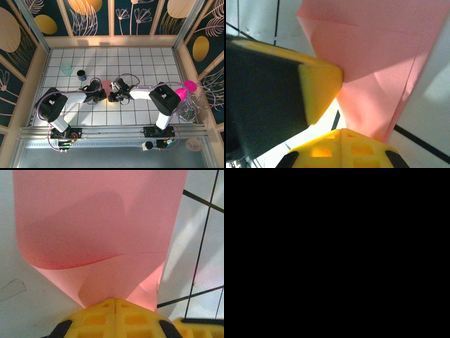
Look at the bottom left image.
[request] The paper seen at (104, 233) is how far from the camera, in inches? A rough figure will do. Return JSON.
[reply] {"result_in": 3}
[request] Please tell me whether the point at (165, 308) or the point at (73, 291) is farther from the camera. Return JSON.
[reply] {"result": "point at (165, 308)"}
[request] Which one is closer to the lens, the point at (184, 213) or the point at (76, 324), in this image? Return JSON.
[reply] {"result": "point at (76, 324)"}
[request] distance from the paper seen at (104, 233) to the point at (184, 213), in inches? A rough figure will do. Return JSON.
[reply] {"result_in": 3}
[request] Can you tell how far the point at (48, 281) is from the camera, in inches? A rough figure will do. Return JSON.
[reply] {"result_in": 3}
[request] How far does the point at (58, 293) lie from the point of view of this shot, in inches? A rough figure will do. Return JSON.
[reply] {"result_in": 3}
